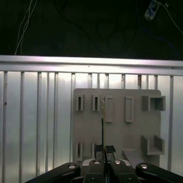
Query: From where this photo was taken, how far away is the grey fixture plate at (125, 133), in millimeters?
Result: ~353 millimeters
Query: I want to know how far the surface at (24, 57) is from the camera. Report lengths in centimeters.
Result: ~35.7 centimeters
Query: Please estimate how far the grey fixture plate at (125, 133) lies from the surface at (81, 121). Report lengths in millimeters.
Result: ~107 millimeters
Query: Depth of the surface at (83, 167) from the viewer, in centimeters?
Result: ~10.9 centimeters
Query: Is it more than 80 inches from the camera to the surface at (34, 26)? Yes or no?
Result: no
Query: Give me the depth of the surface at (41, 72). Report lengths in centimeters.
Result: ~35.9 centimeters
